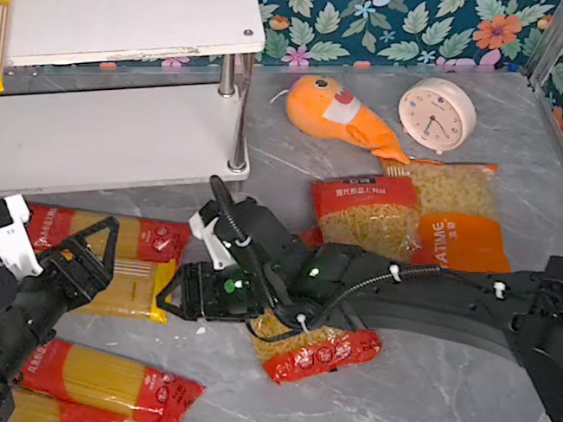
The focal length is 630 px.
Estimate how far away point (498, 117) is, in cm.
115.8
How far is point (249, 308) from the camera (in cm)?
72.9
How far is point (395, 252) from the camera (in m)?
0.933
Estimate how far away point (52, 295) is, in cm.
65.7
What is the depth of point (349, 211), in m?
0.973
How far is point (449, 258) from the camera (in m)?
0.929
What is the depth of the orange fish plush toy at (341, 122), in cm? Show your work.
Real span ≈ 21.9 cm
Edge pixels: (290, 81), (392, 163)
Apparent span = √((392 − 290)² + (163 − 81)²) = 131 px
Distance = focal length × real span ÷ apparent span = 630 × 21.9 ÷ 131 = 105.3 cm
